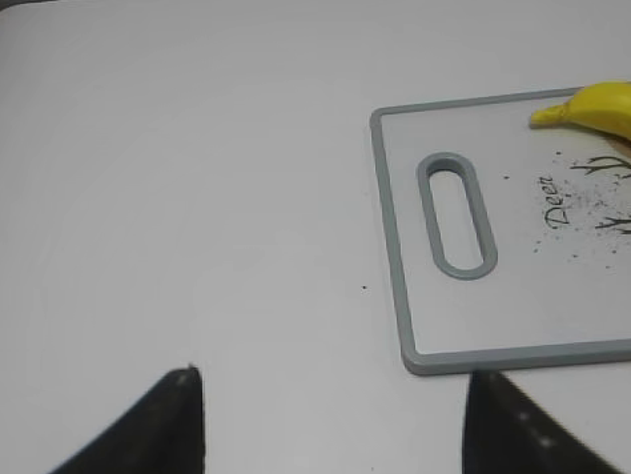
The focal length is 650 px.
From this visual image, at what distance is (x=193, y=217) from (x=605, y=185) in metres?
0.281

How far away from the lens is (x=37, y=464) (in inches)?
14.11

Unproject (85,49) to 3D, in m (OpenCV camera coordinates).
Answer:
(-0.212, -0.173, 0.612)

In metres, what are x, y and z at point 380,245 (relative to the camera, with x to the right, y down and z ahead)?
(0.043, 0.006, 0.431)

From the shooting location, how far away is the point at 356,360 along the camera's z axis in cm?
38.0

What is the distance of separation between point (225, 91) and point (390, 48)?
0.147m

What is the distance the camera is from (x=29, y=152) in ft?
1.727

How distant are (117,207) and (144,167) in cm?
4.2

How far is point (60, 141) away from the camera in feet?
1.743

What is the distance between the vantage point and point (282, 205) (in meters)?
0.464

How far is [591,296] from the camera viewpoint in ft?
1.259

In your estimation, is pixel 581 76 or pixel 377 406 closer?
pixel 377 406

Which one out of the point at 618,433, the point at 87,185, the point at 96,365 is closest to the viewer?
the point at 618,433

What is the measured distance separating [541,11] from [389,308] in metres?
0.340

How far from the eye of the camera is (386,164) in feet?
1.551

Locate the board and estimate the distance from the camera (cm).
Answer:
(426, 318), 38.6 cm

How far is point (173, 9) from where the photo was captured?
644mm

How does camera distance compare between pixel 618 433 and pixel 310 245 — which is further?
pixel 310 245
